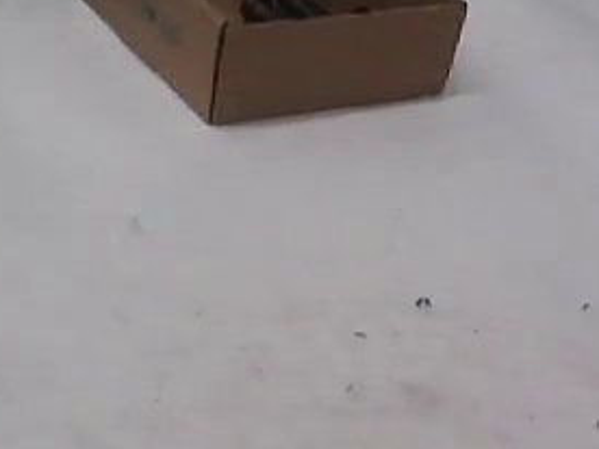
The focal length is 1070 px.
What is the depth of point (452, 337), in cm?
40.9
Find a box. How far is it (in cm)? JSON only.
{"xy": [172, 1], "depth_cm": 49.9}
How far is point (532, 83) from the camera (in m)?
0.617
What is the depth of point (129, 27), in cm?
53.7
